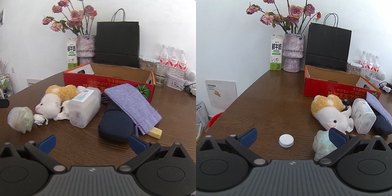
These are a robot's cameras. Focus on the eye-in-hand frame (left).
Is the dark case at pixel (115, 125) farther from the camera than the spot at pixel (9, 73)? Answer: no
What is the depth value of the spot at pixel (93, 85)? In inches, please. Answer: around 15.0 inches
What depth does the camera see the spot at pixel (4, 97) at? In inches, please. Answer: around 51.9 inches
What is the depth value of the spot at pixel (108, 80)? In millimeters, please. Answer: around 352 millimeters
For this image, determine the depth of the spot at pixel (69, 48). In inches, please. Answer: around 27.8 inches
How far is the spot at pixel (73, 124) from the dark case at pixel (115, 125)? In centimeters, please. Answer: around 9.9 centimeters
